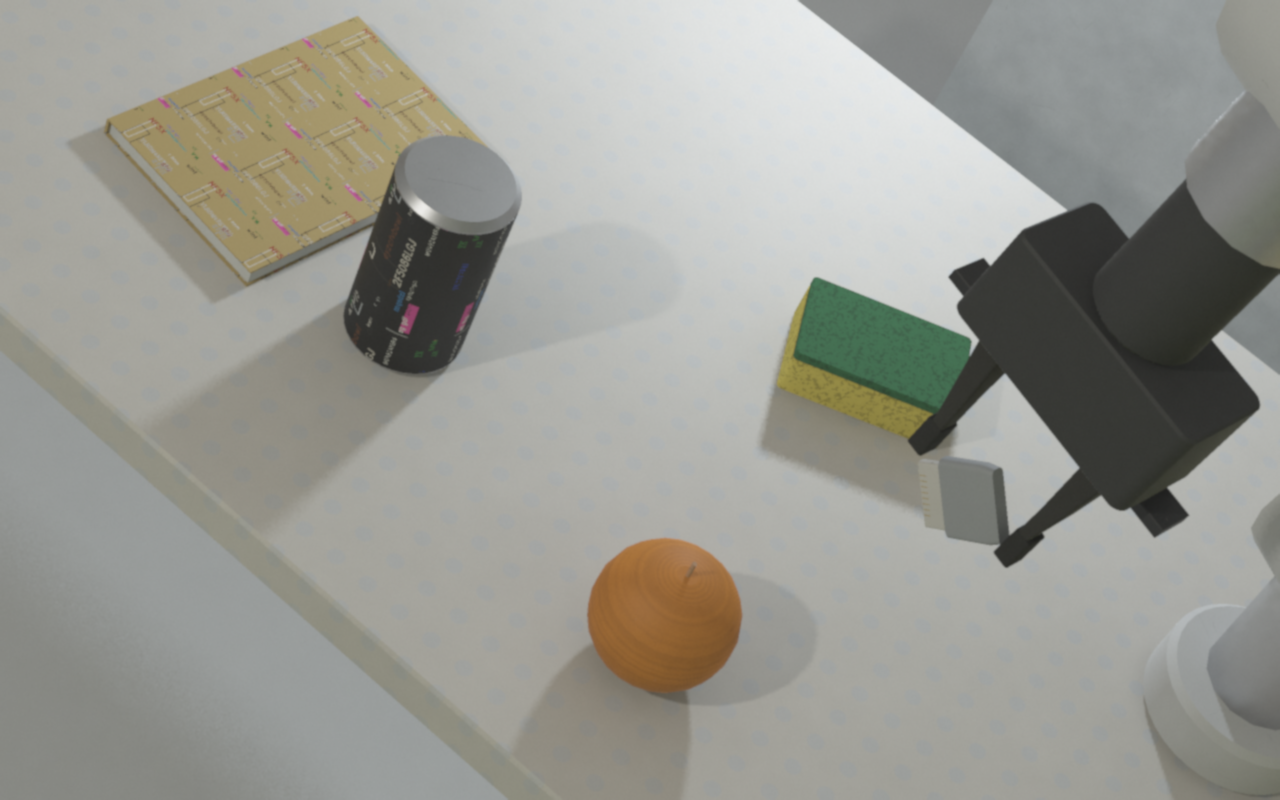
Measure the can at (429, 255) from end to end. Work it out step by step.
Real span ≈ 13.2 cm
Opposite edges: (385, 367), (475, 141)
Span in the image = √((475 - 385)² + (367 - 141)²) = 243 px
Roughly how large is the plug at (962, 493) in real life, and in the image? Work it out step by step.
Real span ≈ 3.6 cm
Opposite edges: (959, 458), (968, 541)
Span in the image = √((968 - 959)² + (541 - 458)²) = 83 px
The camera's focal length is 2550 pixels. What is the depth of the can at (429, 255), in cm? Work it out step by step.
Depth = focal length · real span / span in the image = 2550 · 13.2 / 243 = 138.5 cm
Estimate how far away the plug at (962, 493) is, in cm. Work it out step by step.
Depth = focal length · real span / span in the image = 2550 · 3.6 / 83 = 110.6 cm
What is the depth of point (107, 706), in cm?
207.9
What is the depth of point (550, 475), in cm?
133.6
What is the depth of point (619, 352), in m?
1.406
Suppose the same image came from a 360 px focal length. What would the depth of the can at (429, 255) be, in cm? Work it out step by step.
Depth = focal length · real span / span in the image = 360 · 13.2 / 243 = 19.6 cm
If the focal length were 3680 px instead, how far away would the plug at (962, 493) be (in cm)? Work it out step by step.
Depth = focal length · real span / span in the image = 3680 · 3.6 / 83 = 159.6 cm
